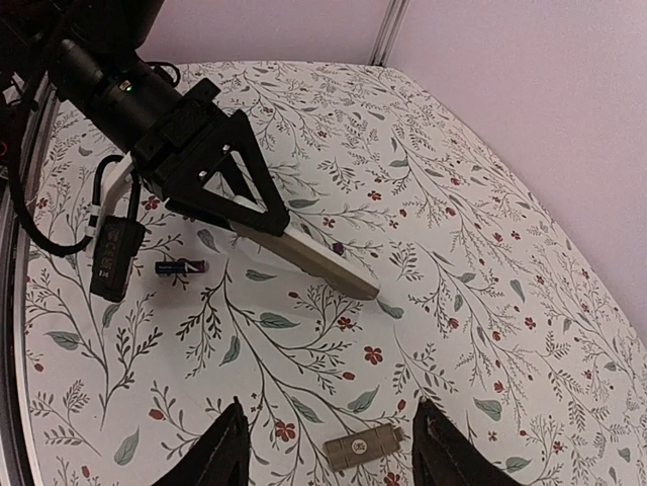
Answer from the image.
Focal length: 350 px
(1) how far sideways is the battery located at (183, 267) from the tool tip
Solution: 119 mm left
(2) How far should I advance the hand so its fingertips are level with the battery located at (183, 267)?
Solution: 175 mm
